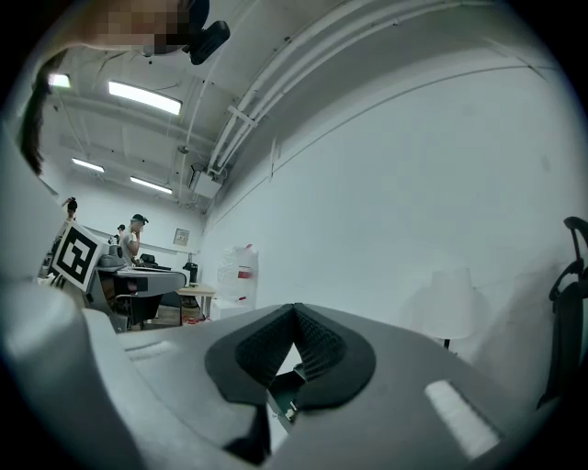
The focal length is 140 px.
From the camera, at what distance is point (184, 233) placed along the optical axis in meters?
4.615

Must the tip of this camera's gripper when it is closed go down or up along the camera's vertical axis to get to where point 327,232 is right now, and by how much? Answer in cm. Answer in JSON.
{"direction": "up", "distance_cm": 6.3}

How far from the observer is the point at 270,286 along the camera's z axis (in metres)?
1.032

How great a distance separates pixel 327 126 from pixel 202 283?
14.067ft

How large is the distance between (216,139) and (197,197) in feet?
8.261

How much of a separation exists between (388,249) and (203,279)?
4.124 m

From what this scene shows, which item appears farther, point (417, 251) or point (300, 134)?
point (300, 134)

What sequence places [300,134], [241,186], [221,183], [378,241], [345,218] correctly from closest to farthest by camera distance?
[378,241] → [345,218] → [300,134] → [241,186] → [221,183]

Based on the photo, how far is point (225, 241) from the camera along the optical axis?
2.201 metres

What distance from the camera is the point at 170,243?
4220 millimetres

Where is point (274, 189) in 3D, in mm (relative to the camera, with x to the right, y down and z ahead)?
(-196, -451, 1346)

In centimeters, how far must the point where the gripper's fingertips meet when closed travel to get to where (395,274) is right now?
55.8

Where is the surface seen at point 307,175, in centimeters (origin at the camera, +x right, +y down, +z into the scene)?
(10.3, -45.0, 101.4)

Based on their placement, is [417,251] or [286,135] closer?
[417,251]

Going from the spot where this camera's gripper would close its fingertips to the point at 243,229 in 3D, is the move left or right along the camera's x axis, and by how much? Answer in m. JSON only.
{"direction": "left", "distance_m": 0.621}

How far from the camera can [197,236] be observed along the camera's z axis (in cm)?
499.3

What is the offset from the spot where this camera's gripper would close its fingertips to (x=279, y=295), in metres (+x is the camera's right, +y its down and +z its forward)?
(-0.092, 0.376, 0.828)

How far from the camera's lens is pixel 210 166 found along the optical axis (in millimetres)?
2266

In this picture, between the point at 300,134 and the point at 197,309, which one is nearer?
the point at 300,134

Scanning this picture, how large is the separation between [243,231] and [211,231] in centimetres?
242.0

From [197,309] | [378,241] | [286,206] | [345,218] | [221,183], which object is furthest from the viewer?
[197,309]

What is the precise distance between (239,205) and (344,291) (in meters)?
1.964

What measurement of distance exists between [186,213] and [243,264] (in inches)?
209.45

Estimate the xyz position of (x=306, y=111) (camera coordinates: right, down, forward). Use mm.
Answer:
(153, -1501, 1366)

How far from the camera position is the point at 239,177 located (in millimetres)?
2467

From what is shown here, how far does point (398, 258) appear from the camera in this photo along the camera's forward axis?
1.565 ft

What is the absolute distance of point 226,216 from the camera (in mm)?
2561
